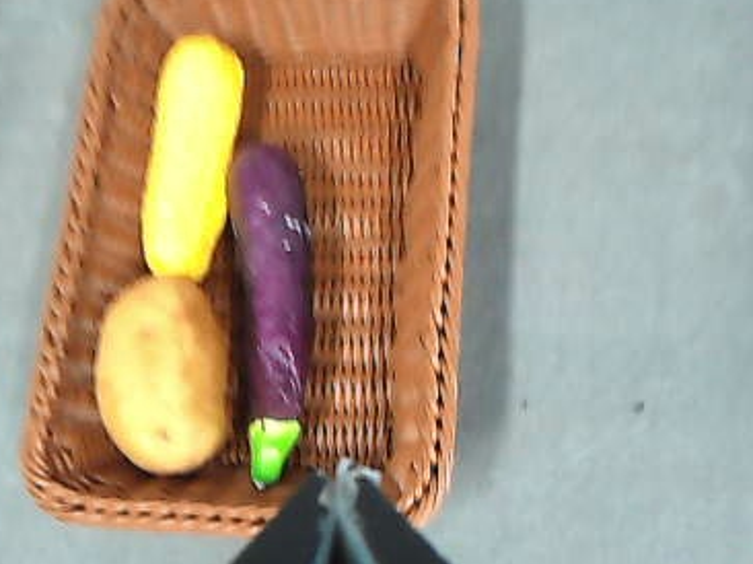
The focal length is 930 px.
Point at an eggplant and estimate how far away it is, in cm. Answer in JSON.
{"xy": [274, 287], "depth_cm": 43.4}
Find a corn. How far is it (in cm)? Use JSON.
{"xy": [192, 153], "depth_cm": 46.2}
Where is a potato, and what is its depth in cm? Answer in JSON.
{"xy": [163, 373], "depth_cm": 41.6}
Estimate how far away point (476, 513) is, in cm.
44.5
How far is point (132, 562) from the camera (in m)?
0.465
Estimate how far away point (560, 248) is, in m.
0.474
